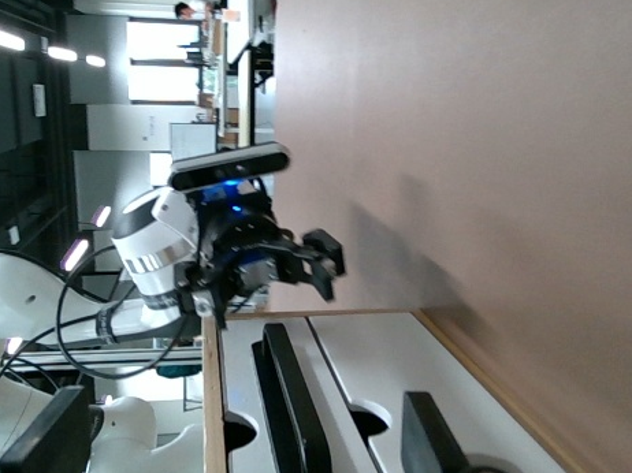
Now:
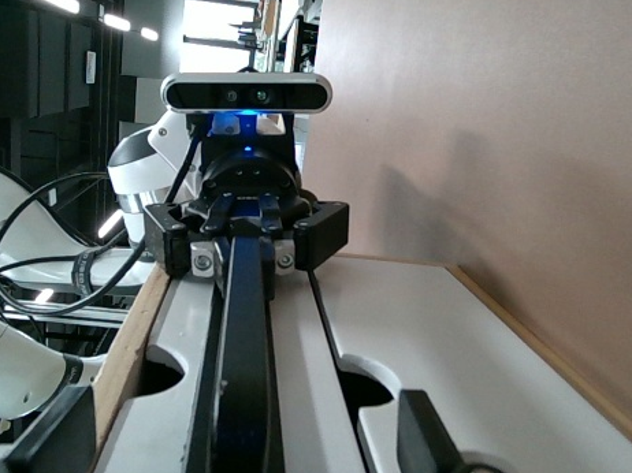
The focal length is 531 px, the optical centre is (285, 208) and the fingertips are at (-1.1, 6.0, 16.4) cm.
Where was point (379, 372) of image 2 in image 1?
[376, 408]
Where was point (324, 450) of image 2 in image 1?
[355, 468]
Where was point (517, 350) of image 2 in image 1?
[466, 381]
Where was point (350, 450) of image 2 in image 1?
[370, 466]
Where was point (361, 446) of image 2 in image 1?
[376, 466]
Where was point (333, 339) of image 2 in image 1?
[340, 385]
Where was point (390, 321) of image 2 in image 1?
[377, 366]
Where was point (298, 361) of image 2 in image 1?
[324, 407]
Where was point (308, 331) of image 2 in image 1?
[322, 377]
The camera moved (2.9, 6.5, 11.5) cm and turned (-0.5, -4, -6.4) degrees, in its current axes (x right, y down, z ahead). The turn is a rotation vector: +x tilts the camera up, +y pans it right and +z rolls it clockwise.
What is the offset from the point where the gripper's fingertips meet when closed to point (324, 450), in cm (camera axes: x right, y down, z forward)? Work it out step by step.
Match in image 1: (355, 468)
Lens distortion: small
Without the rotation = (355, 468) rotated by (0.5, 4, 6.4) degrees = (363, 473)
Shift in x = 363 − 324 = 39 px
Pixels from centre = 363 − 285 = 78 px
Depth = (focal length × move right − pixels from centre × move ahead) ÷ shift = (531 × 2.9 − 78 × 11.5) ÷ 39 = (1539.9 − 897) ÷ 39 = 642.9 ÷ 39 = 16.5 cm
Right of the camera = (x − centre x) × depth ÷ focal length = (324 − 285) × 16.5 ÷ 531 = 1.2 cm
Down from the camera = (y − centre y) × depth ÷ focal length = (450 − 208) × 16.5 ÷ 531 = 7.5 cm
Offset = (right, down, depth) − fingertips = (1.2, 7.5, 16.5) − (-1.1, 6.0, 16.4) = (2.3, 1.5, 0.1) cm
Between the fingers? maybe
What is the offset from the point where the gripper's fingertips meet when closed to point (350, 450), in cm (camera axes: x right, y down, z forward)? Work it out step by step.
Match in image 1: (370, 466)
Lens distortion: small
Without the rotation = (370, 466) rotated by (0.5, 4, 6.4) degrees = (379, 473)
Shift in x = 379 − 350 = 29 px
Pixels from centre = 379 − 285 = 94 px
Depth = (focal length × move right − pixels from centre × move ahead) ÷ shift = (531 × 2.9 − 94 × 11.5) ÷ 29 = (1539.9 − 1081) ÷ 29 = 458.9 ÷ 29 = 15.8 cm
Right of the camera = (x − centre x) × depth ÷ focal length = (350 − 285) × 15.8 ÷ 531 = 1.9 cm
Down from the camera = (y − centre y) × depth ÷ focal length = (450 − 208) × 15.8 ÷ 531 = 7.2 cm
Offset = (right, down, depth) − fingertips = (1.9, 7.2, 15.8) − (-1.1, 6.0, 16.4) = (3.0, 1.2, -0.6) cm
Between the fingers? maybe
